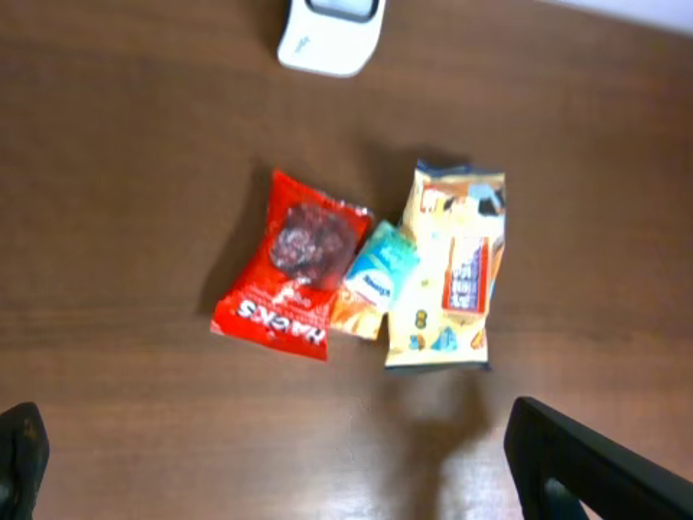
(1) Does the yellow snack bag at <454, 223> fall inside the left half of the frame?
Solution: no
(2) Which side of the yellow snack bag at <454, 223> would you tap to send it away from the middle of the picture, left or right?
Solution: left
